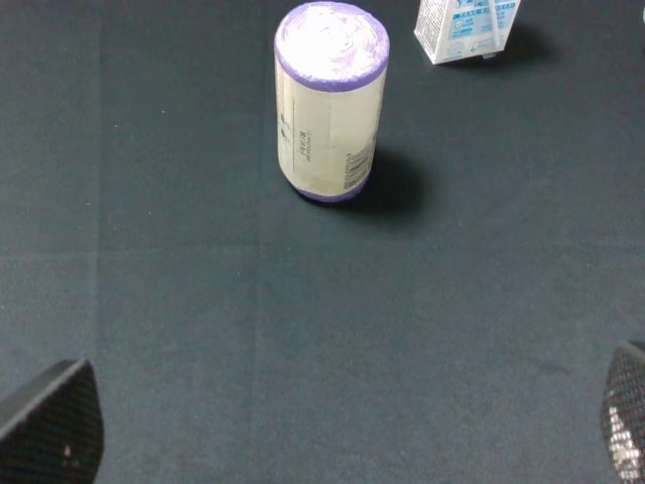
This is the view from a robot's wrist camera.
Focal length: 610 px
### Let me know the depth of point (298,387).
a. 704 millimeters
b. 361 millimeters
b

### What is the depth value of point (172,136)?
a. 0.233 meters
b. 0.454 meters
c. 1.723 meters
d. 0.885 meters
b

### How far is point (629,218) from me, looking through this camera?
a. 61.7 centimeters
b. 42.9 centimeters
b

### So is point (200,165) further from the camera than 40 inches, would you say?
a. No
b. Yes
a

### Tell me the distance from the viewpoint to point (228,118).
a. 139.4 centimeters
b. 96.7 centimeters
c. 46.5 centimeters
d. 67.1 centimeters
c

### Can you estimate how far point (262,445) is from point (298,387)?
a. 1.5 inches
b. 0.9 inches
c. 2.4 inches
a

